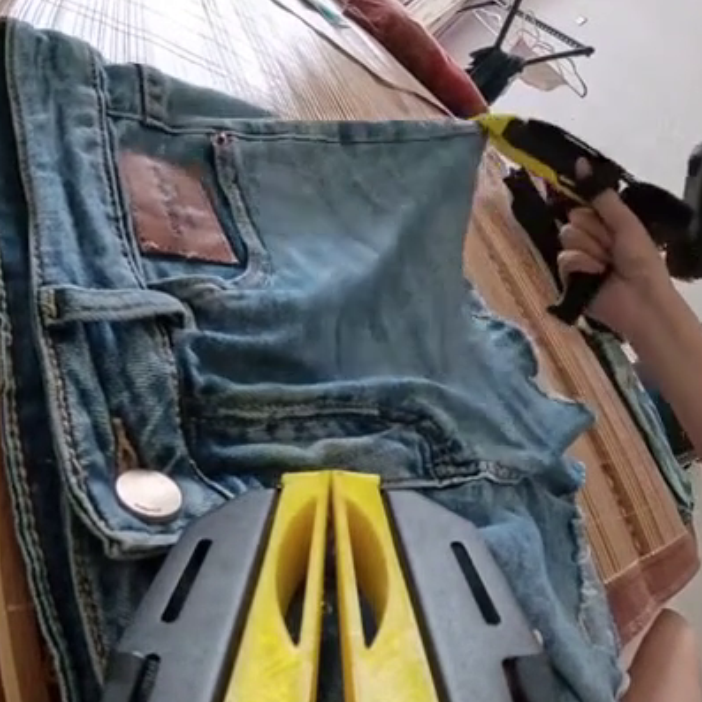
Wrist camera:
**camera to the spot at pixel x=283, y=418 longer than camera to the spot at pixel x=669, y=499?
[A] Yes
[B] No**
B

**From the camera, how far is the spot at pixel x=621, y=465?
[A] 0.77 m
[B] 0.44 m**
A

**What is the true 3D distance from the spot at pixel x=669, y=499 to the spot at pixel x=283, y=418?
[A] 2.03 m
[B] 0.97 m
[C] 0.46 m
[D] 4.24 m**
B

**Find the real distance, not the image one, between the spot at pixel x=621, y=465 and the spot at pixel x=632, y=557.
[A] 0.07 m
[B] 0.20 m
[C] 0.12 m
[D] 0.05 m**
B

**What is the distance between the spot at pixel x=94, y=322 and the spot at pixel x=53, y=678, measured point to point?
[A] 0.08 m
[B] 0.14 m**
B

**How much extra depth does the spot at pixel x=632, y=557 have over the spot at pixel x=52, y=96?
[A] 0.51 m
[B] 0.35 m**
B

